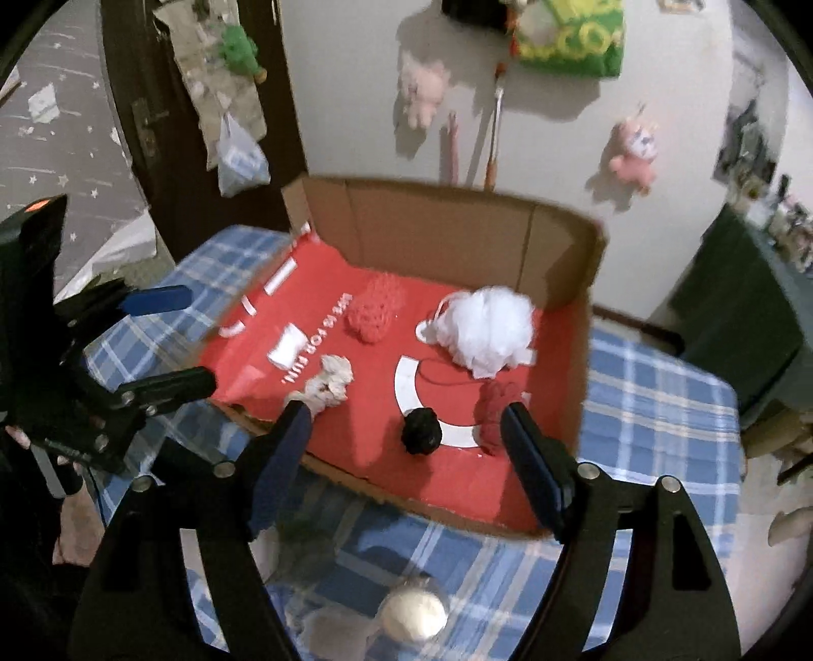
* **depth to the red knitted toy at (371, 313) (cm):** 30.6
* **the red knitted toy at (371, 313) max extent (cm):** 7.5
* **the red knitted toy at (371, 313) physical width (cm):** 4.4
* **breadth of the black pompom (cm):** 3.2
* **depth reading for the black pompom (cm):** 24.0
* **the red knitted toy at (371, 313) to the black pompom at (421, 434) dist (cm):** 12.8
